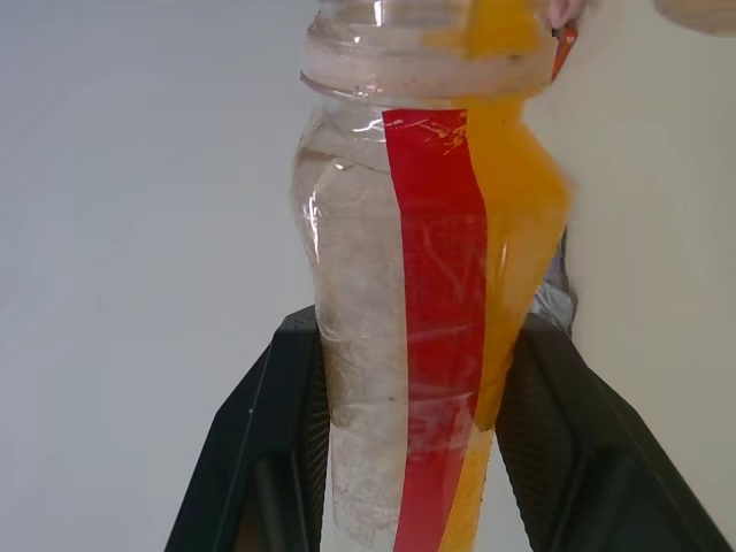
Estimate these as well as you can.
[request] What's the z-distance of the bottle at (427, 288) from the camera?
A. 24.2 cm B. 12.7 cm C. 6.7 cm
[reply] C.
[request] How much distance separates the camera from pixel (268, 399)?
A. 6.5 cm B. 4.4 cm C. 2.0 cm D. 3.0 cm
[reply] A.
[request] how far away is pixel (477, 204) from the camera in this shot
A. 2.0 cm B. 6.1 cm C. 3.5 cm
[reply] B.
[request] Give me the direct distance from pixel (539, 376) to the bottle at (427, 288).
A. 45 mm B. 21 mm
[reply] B.
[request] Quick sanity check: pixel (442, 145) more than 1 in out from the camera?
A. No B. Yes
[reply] B.
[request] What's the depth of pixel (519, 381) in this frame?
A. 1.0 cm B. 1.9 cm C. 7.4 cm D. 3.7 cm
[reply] C.
